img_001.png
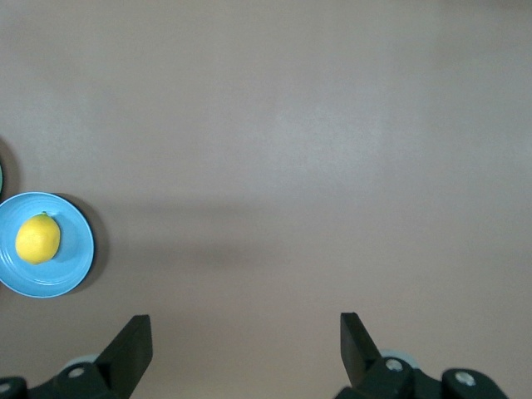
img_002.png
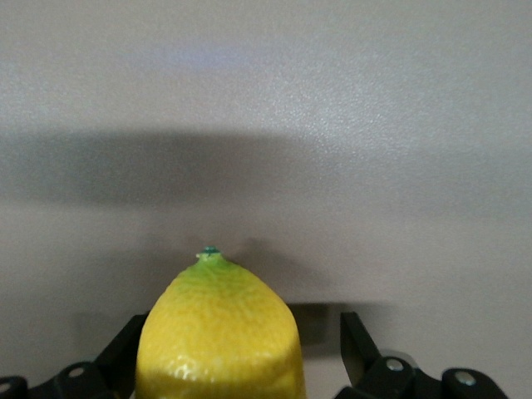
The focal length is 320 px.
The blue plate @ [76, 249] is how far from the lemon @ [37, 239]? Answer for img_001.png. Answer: My estimate is 0.072 meters.
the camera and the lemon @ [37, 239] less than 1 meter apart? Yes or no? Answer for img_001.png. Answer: Yes
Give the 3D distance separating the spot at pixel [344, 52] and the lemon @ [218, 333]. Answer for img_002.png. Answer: Roughly 0.115 meters in a straight line.
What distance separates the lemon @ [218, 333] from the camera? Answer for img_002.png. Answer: 0.095 meters or so.
